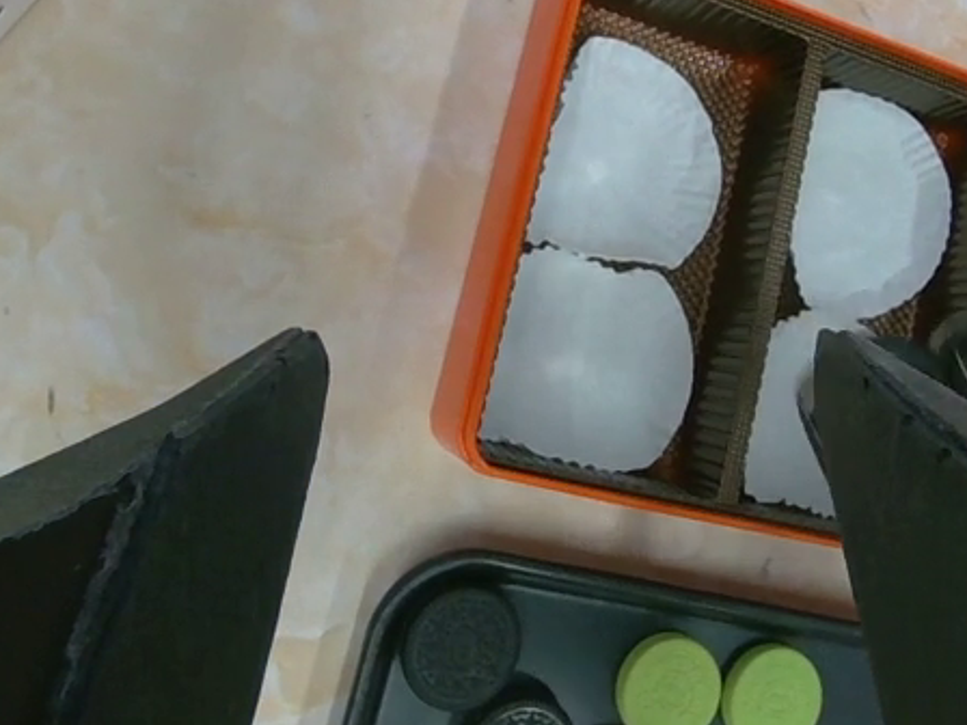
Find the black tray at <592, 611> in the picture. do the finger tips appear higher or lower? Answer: In the picture, the finger tips appear higher than the black tray at <592, 611>.
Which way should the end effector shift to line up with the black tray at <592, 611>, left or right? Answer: Looks like right.
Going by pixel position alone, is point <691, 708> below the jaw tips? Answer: Yes.
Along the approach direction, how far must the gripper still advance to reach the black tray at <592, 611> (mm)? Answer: 44 millimetres along the approach axis.
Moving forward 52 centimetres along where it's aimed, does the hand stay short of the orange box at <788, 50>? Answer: No
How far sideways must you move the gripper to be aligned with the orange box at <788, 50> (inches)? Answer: For the orange box at <788, 50>: 3.6 inches to the right.
